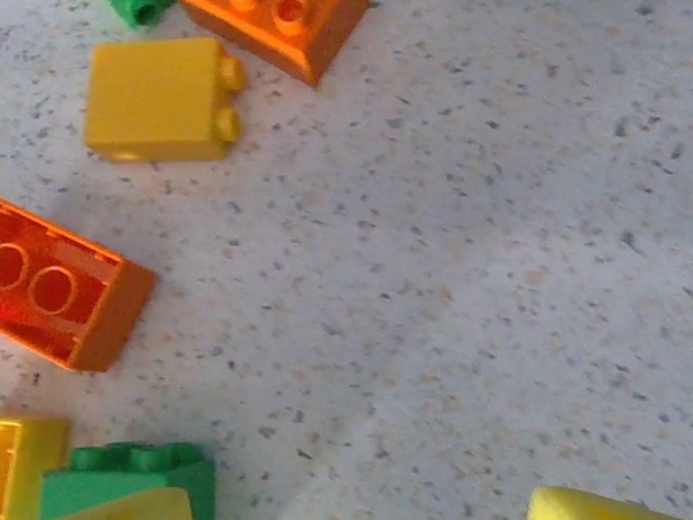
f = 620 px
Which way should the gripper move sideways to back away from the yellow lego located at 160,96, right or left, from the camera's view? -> Right.
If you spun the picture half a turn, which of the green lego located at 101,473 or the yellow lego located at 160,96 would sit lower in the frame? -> The yellow lego.
